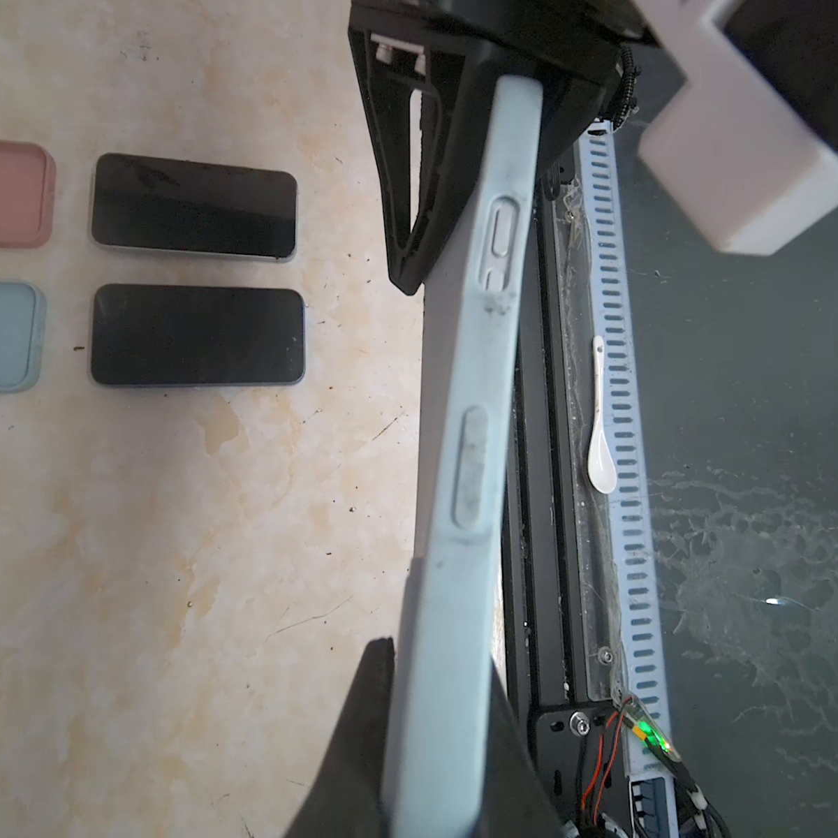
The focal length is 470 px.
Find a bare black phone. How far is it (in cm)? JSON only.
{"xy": [174, 336], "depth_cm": 34.5}
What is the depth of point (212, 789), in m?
0.309
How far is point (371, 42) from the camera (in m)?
0.145
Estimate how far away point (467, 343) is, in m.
0.077
